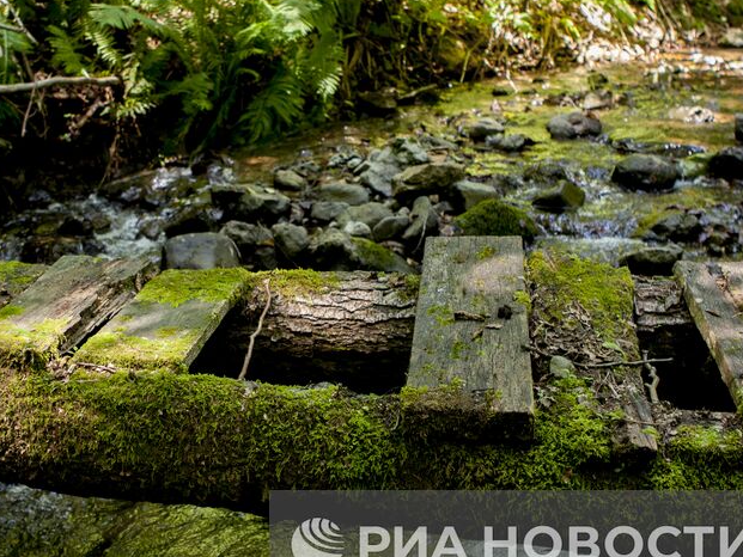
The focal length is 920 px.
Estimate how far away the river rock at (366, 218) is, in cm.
428.5
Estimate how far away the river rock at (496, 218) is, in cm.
396.3
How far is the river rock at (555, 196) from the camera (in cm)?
449.0
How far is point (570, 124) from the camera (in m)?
5.688
